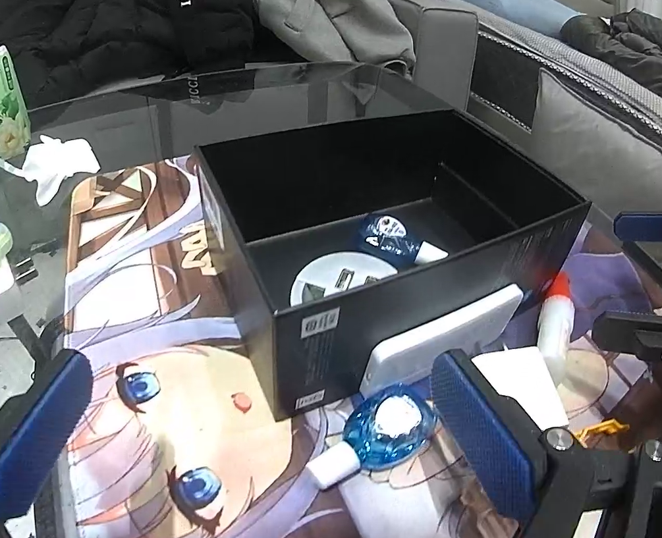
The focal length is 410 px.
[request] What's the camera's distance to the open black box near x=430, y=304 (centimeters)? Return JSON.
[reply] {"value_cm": 15}
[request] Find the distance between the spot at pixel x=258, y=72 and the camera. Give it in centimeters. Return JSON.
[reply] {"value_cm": 53}
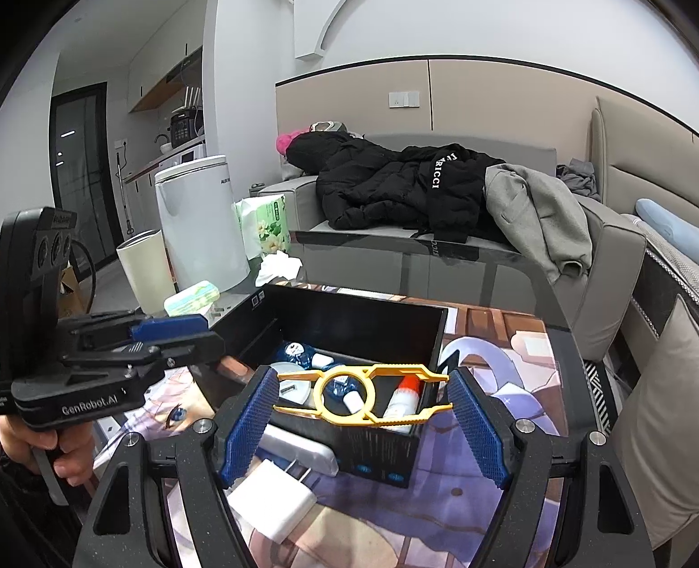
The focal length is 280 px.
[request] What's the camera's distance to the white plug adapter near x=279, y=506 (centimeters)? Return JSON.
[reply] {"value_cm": 12}
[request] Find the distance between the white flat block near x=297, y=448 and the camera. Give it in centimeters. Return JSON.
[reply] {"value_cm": 15}
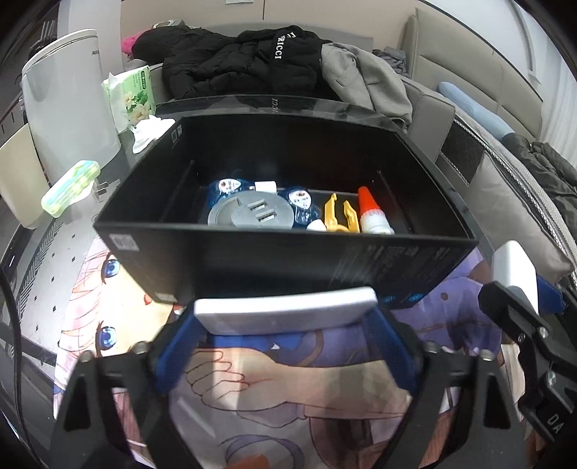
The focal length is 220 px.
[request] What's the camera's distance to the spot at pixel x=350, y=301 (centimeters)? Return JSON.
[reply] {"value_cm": 10}
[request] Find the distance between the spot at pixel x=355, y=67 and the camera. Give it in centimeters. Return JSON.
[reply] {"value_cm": 61}
